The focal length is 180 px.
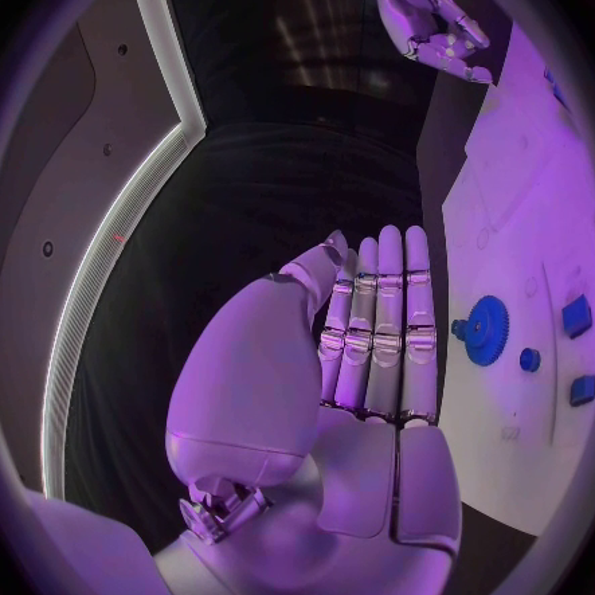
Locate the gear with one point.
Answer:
[482, 331]

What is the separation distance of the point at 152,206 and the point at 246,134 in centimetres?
75.9

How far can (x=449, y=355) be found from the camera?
0.714 feet

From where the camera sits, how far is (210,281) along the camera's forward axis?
27.31 inches

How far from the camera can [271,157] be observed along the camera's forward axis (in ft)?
3.011

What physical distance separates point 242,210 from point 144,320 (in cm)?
62.4

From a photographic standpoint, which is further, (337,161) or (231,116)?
(231,116)

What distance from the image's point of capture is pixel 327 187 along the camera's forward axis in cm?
78.9

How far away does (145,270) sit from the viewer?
0.770 m

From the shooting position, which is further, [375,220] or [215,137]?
[215,137]

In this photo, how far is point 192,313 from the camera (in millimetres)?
655

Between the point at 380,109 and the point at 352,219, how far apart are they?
70.2 centimetres

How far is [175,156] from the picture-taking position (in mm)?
1046

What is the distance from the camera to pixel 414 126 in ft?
2.587

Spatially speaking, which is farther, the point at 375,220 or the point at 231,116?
the point at 231,116

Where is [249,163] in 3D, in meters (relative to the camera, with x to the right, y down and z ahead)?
(-0.278, -0.620, 0.930)

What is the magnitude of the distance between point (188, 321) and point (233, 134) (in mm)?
1125

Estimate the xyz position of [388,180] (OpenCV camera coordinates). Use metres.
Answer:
(0.453, -0.467, 0.776)
